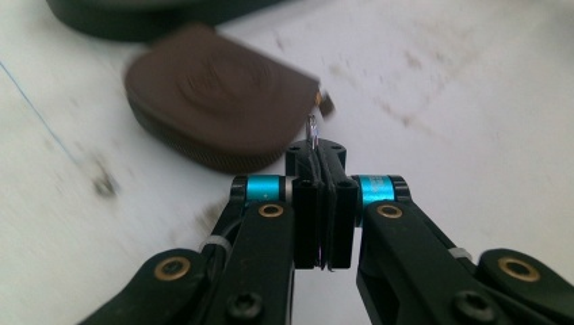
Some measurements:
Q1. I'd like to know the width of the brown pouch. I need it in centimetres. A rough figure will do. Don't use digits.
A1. Ten centimetres.

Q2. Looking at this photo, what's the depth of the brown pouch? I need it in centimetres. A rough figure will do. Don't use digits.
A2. Sixteen centimetres.

